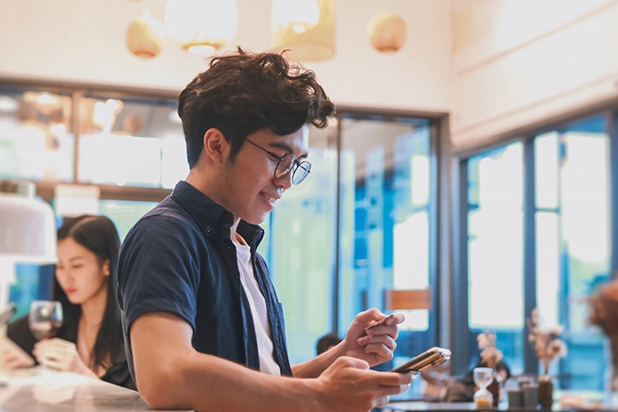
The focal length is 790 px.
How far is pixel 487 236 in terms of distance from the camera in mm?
5165

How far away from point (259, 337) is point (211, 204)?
0.75 feet

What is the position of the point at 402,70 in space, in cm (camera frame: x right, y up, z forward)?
(62, 90, 525)

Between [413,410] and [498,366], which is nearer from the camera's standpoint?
[413,410]

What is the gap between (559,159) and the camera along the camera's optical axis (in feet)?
11.5

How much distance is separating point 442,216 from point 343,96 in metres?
1.09

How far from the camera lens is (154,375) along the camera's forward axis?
99cm

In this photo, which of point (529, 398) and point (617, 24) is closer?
point (617, 24)

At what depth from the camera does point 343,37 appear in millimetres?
5126

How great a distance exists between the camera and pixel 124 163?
4.81 metres

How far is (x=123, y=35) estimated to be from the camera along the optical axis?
473 cm

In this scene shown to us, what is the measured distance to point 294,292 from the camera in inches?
200

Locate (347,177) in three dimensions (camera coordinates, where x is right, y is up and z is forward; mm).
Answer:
(258, 188, 5258)

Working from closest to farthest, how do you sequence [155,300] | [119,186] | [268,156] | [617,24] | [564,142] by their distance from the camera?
[155,300] < [268,156] < [617,24] < [564,142] < [119,186]

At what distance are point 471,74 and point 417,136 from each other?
1.89 ft

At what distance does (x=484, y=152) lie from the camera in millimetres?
5060

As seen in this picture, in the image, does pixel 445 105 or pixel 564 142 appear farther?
pixel 445 105

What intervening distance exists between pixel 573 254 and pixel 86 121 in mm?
3914

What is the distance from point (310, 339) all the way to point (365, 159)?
1.26 m

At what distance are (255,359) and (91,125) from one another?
12.7 feet

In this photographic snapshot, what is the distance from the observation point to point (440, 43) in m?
5.38

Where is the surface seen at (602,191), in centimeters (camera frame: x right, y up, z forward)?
(43, 2, 115)

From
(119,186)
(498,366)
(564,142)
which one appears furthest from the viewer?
(119,186)
